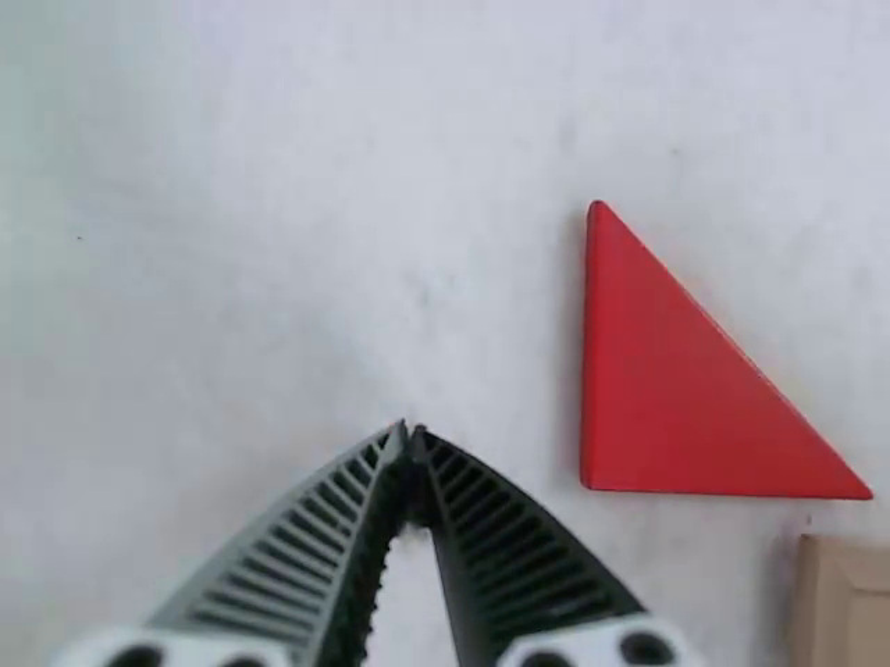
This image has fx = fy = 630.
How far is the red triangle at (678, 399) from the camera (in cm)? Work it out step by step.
Actual span ~ 4.6 cm
Edges: (586, 485), (736, 346)
Span in the image = sqrt((736 - 586)**2 + (485 - 346)**2) = 205 px
Distance from the camera = focal length * actual span / span in the image = 630 * 4.6 / 205 = 14.1 cm
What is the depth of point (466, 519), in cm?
10.0
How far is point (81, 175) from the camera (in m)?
0.147
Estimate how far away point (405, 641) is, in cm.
14.2
